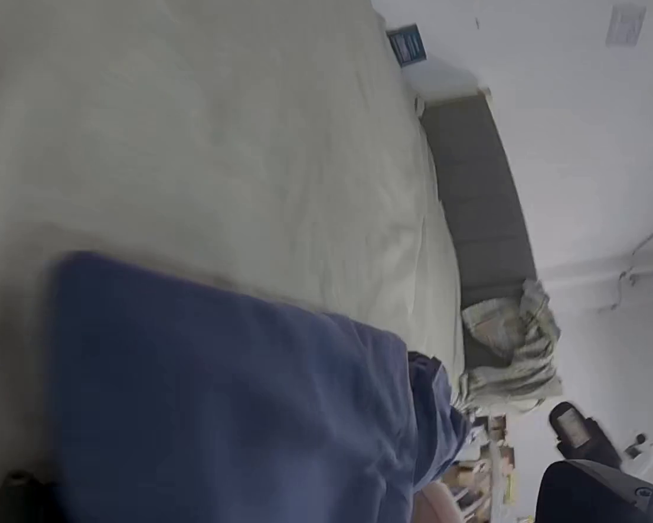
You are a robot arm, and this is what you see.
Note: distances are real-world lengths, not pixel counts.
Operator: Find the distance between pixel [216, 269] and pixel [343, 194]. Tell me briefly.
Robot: It comes to 18.2 cm.
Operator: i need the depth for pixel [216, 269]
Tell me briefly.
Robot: The camera is 13.1 cm from pixel [216, 269].
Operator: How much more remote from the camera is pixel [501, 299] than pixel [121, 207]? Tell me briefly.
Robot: 81.9 cm behind.
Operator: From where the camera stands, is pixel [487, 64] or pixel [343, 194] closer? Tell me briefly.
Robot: Pixel [343, 194] is in front.
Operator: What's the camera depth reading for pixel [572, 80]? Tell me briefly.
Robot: Roughly 111.9 cm.
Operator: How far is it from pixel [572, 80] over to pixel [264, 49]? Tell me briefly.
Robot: Somewhere around 163.8 cm.
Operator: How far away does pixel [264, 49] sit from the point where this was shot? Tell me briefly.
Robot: 18.3 cm.
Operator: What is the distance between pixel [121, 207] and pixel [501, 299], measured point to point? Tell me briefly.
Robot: Just about 101.3 cm.
